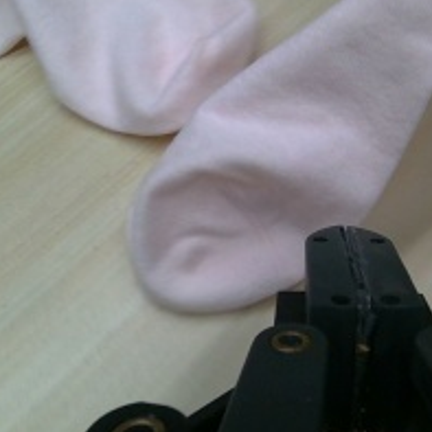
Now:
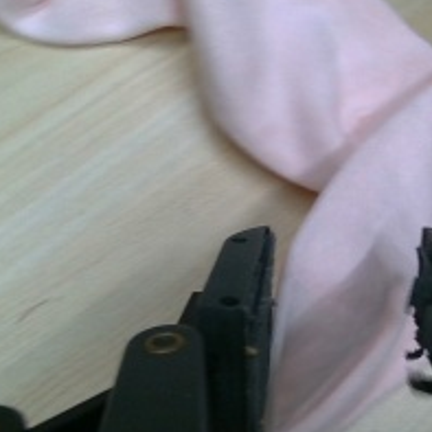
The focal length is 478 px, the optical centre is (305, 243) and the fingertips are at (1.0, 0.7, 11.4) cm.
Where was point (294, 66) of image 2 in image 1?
[113, 43]
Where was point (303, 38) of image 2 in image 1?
[119, 20]
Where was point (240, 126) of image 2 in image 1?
[66, 95]
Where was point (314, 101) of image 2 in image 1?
[125, 64]
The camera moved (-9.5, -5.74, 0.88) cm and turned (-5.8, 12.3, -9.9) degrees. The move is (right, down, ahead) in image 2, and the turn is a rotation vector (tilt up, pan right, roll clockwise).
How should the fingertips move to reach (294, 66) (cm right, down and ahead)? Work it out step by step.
Match in image 1: (113, 43)
Lens distortion: small
Corrected for the turn = (113, 43) rotated by (5.8, -12.3, 9.9) degrees = (16, -90)
Disparity in x = 16 - 294 = -278 px
Pixels from centre = 16 - 305 = -289 px
Depth = (focal length · move right - pixels from centre · move ahead) / disparity = (478 · (-9.5) - (-289) · 0.88) / (-278) = (-4541 - (-254.32)) / (-278) = -4286.68 / (-278) = 15.4 cm
Right of the camera = (x - centre x) · depth / focal length = (294 - 305) · 15.4 / 478 = -0.4 cm
Down from the camera = (y - centre y) · depth / focal length = (66 - 243) · 15.4 / 478 = -5.7 cm
From the fingertips = (right, down, depth) - fingertips = (-0.4, -5.7, 15.4) - (1.0, 0.7, 11.4) = (-1.4, -6.4, 4.0) cm
Would closing now pinch that exact spot? no
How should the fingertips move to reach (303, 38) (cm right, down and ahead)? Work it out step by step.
Match in image 1: (119, 20)
Lens distortion: small
Corrected for the turn = (119, 20) rotated by (5.8, -12.3, 9.9) degrees = (27, -116)
Disparity in x = 27 - 303 = -276 px
Pixels from centre = 27 - 305 = -278 px
Depth = (focal length · move right - pixels from centre · move ahead) / disparity = (478 · (-9.5) - (-278) · 0.88) / (-276) = (-4541 - (-244.64)) / (-276) = -4296.36 / (-276) = 15.6 cm
Right of the camera = (x - centre x) · depth / focal length = (303 - 305) · 15.6 / 478 = -0.1 cm
Down from the camera = (y - centre y) · depth / focal length = (38 - 243) · 15.6 / 478 = -6.7 cm
From the fingertips = (right, down, depth) - fingertips = (-0.1, -6.7, 15.6) - (1.0, 0.7, 11.4) = (-1.1, -7.4, 4.2) cm
Would closing now pinch that exact spot? no
